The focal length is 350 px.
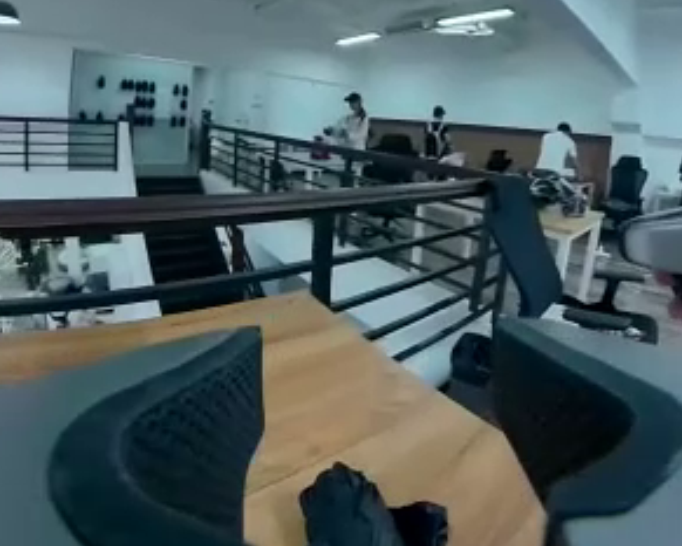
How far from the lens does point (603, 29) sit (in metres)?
2.107

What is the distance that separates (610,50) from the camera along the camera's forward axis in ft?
7.627

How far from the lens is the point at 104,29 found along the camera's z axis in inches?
163.70

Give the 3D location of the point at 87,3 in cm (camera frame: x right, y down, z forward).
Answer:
(-410.5, -376.7, 376.1)

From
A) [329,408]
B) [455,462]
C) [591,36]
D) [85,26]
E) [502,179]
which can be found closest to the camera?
[455,462]

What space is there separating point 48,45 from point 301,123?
4.879 meters

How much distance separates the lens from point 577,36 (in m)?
2.100

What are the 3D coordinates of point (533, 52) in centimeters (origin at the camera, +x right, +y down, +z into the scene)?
(306.9, -330.0, 430.2)

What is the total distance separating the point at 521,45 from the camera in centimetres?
438.1

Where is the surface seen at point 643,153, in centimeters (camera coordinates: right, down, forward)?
(426.0, -138.0, 377.1)

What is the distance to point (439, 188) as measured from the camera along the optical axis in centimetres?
136.7

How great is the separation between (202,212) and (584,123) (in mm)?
5548

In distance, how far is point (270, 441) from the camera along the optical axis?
1.733 ft

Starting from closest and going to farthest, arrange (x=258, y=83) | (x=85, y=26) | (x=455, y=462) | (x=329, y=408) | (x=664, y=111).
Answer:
(x=455, y=462) → (x=329, y=408) → (x=664, y=111) → (x=85, y=26) → (x=258, y=83)

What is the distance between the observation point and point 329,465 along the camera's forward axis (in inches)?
19.83

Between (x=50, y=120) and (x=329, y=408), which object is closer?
(x=329, y=408)

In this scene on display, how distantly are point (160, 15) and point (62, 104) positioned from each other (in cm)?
224.9

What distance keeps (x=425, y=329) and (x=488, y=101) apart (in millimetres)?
4934

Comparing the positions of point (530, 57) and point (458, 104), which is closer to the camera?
point (530, 57)

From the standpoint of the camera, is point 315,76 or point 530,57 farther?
point 315,76

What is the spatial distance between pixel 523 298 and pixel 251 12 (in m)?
6.695

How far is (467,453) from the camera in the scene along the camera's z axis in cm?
52.2

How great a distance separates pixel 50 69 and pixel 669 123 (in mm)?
9463
